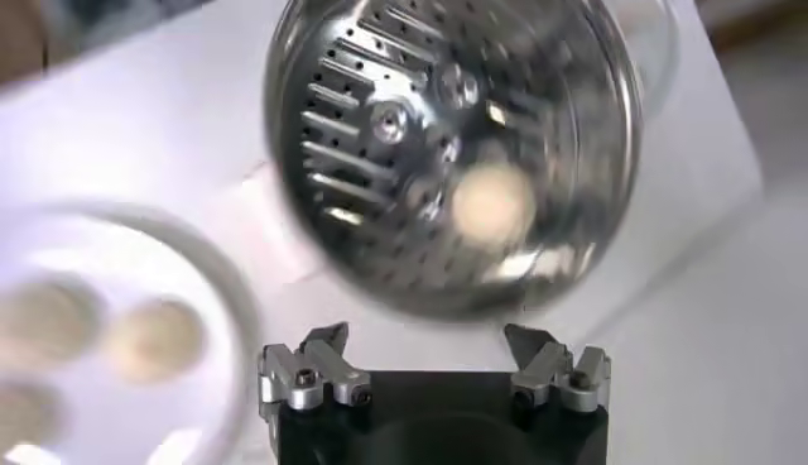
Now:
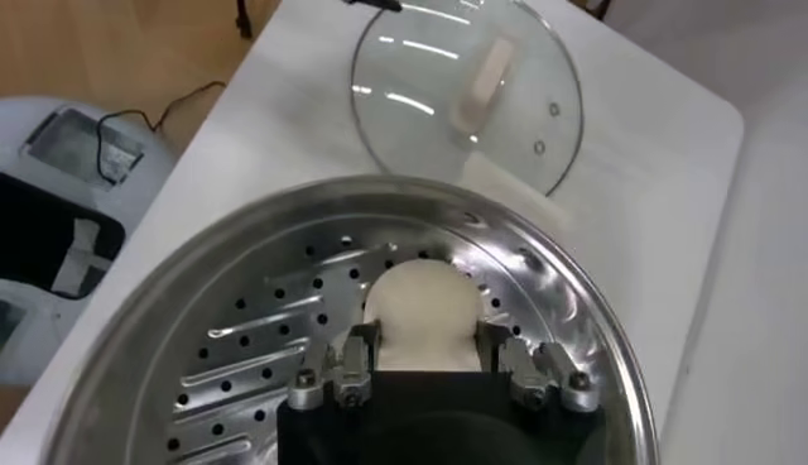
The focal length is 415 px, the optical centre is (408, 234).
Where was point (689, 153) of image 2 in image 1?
[703, 117]
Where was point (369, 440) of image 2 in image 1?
on the gripper
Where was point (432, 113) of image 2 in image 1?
out of view
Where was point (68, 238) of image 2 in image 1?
out of view
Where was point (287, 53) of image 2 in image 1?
out of view
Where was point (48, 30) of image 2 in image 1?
out of view
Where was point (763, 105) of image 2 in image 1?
[772, 111]
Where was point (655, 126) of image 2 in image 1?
[687, 84]
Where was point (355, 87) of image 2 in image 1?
out of view
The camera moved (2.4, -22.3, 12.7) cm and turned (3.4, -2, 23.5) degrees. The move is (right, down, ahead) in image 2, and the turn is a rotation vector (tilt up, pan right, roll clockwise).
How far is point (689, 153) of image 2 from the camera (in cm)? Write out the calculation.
Match in image 1: (703, 117)
Lens distortion: small
Without the rotation = (703, 117) rotated by (-3.4, 2, -23.5) degrees = (651, 30)
Disparity in y = 30 - 153 = -123 px
Pixels from centre = 30 - 234 = -204 px
Depth = (focal length * move down - pixels from centre * move ahead) / disparity = (415 * (-22.3) - (-204) * 12.7) / (-123) = (-9254.5 - (-2590.8)) / (-123) = -6663.7 / (-123) = 54.2 cm
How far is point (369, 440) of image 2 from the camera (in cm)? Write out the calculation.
Match in image 1: it moves with the camera, so can't triangulate
Depth ≈ 12.8 cm
